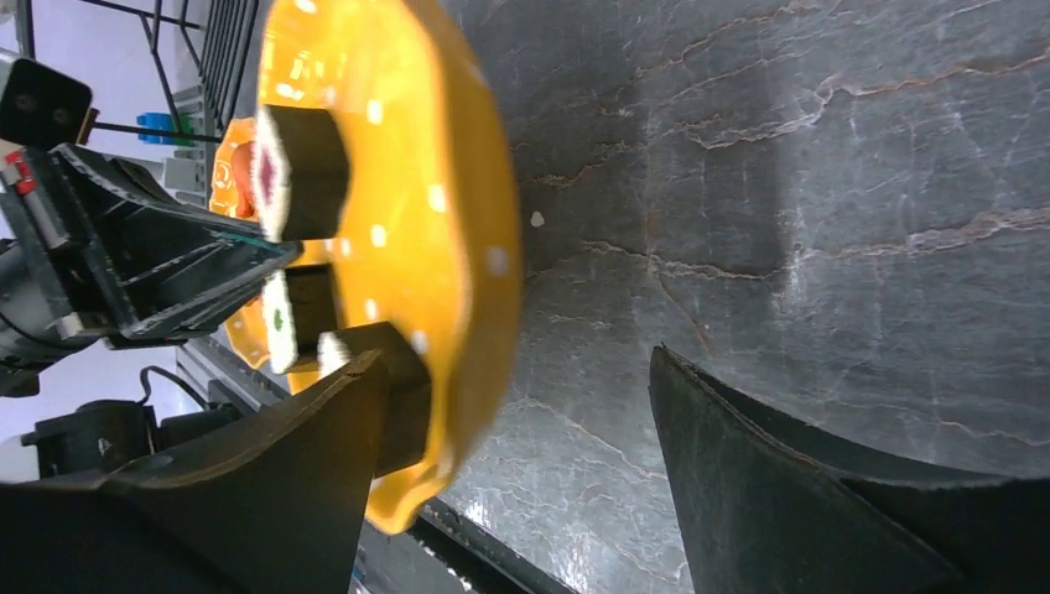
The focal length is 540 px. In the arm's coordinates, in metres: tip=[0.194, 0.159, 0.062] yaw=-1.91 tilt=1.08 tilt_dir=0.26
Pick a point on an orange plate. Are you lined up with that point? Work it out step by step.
Orange plate: at (369, 58)
Going straight down, the gripper lands at: (517, 360)
Offset right in the picture ≈ -0.057 m
Offset up in the picture ≈ 0.095 m
Picture right, in the arm's axes = (cos(yaw), sin(yaw)) = (cos(-1.91), sin(-1.91)) = (-0.333, -0.943)
Picture up, in the arm's axes = (-sin(yaw), cos(yaw)) = (0.943, -0.333)
Move = offset right × picture right + offset up × picture up = -0.057 × (-0.333, -0.943) + 0.095 × (0.943, -0.333) = (0.109, 0.022) m
Goal = tip + move = (0.194, 0.159) + (0.109, 0.022) = (0.303, 0.181) m
Distance to move = √(0.109² + 0.022²) = 0.111 m
Lined up (within 0.02 m)? 0.111 ≥ 0.02, so no
